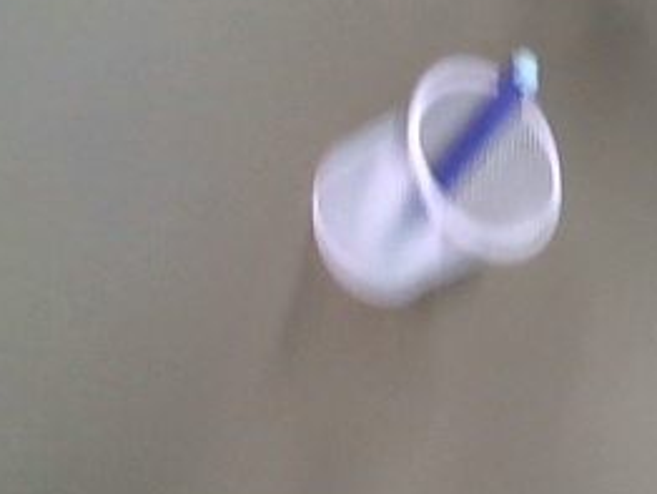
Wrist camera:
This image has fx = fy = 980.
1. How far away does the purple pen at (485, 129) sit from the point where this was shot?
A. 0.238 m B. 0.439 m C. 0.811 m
B
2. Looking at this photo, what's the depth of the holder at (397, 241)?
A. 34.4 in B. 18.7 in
B
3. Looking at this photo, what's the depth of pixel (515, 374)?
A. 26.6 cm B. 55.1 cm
B
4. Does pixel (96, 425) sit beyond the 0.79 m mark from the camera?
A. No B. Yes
A
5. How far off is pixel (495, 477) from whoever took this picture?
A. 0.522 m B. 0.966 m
A
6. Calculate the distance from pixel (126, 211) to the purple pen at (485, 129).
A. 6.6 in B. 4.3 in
A
